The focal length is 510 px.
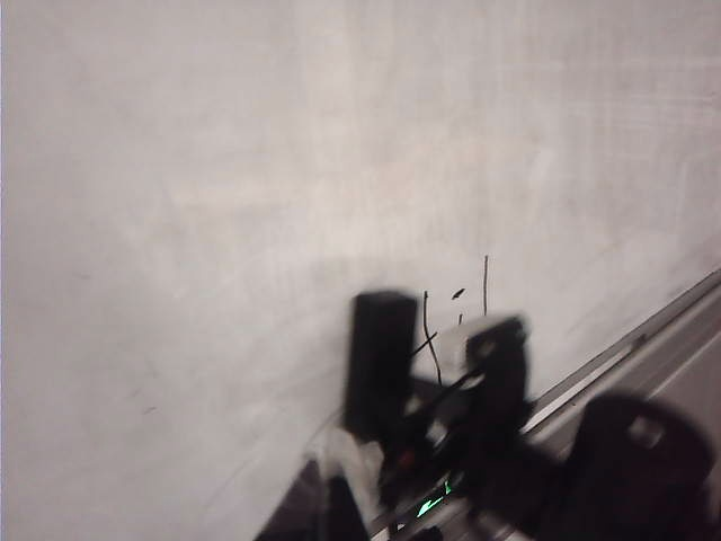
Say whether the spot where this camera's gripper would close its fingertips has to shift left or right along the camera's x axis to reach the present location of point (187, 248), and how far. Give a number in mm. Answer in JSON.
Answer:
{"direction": "left", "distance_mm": 98}

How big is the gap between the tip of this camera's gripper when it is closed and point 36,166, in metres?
0.234

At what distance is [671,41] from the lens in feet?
1.782

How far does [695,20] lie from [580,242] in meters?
0.284

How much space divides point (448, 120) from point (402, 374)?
0.195 metres

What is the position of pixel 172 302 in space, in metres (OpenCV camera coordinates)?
(-0.117, 0.018, 0.304)

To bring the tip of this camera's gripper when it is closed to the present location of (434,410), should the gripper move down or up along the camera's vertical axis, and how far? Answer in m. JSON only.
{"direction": "down", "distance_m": 0.056}

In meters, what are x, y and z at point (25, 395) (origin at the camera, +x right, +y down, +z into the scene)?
(-0.181, 0.065, 0.270)

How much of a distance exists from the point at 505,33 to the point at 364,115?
0.145 m

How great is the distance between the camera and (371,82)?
0.342 meters

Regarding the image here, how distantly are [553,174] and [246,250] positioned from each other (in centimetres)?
30.8

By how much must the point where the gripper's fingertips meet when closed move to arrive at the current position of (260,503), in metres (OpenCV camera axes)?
(-0.072, 0.134, 0.287)

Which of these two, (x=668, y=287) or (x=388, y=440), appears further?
(x=668, y=287)

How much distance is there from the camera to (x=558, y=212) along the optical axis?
502 mm

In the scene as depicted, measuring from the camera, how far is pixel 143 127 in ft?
0.888

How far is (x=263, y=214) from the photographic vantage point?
0.322 meters

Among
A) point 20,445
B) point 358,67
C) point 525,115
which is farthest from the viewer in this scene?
point 525,115

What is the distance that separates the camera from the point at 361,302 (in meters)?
0.373

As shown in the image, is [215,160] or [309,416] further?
[309,416]

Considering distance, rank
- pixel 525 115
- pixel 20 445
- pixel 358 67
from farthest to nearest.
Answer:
pixel 525 115 > pixel 358 67 > pixel 20 445

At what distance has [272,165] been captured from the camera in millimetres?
317

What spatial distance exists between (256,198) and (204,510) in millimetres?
216

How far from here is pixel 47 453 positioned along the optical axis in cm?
28.4

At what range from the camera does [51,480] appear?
289mm

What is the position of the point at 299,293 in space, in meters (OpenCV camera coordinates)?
(-0.049, 0.015, 0.353)

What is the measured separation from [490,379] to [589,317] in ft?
1.029

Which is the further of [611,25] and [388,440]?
[611,25]
